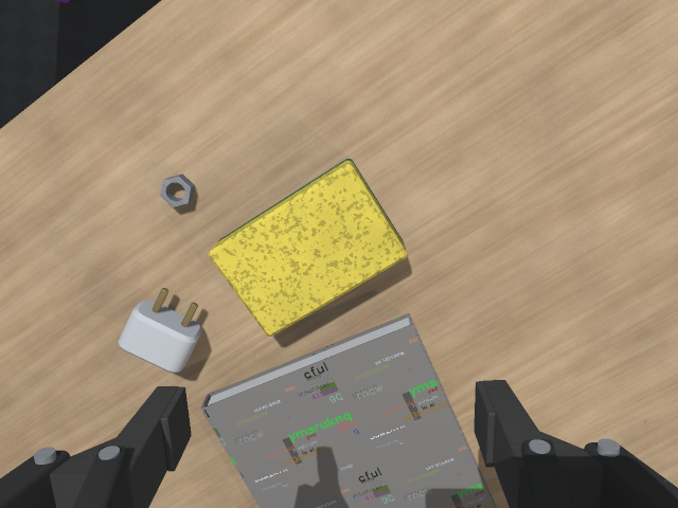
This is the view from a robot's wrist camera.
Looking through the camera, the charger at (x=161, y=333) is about 33.0cm away.
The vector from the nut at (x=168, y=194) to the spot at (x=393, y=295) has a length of 14.4cm.
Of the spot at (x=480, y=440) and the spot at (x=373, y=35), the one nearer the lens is the spot at (x=480, y=440).
